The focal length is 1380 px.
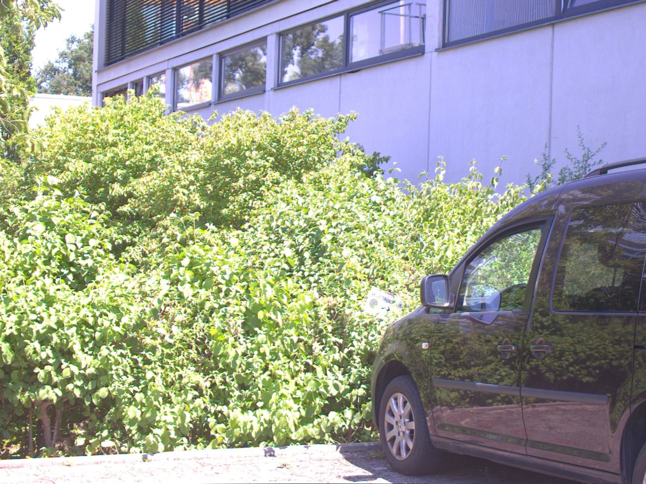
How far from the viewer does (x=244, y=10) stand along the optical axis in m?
25.8

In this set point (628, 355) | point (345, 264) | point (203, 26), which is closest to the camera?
point (628, 355)

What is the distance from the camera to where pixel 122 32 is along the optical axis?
34.0m

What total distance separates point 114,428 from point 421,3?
13.4m

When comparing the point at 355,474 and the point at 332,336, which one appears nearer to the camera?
the point at 355,474

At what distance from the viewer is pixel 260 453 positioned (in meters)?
9.18

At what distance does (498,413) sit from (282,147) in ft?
31.0

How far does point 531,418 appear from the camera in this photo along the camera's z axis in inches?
284

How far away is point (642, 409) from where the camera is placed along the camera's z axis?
633 centimetres

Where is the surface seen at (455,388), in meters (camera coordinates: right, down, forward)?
(0.76, 0.84, 7.94)

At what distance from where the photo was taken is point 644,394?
243 inches

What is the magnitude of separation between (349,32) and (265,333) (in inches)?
585

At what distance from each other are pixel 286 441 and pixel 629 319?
3254 millimetres

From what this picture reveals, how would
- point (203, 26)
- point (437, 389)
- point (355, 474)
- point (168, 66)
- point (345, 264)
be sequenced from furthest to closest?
1. point (168, 66)
2. point (203, 26)
3. point (345, 264)
4. point (355, 474)
5. point (437, 389)

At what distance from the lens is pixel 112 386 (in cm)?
869

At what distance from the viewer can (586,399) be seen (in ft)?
22.0

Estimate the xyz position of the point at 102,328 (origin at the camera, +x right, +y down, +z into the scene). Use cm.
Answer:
(-138, 54, 869)

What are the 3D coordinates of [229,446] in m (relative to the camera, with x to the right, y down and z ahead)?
(-0.62, 1.35, 9.14)

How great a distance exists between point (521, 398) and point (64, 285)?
10.7 feet

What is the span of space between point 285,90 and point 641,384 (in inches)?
691

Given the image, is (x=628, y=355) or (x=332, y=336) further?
(x=332, y=336)

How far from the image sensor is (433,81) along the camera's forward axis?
18.6 metres

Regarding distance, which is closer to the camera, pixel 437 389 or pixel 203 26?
pixel 437 389
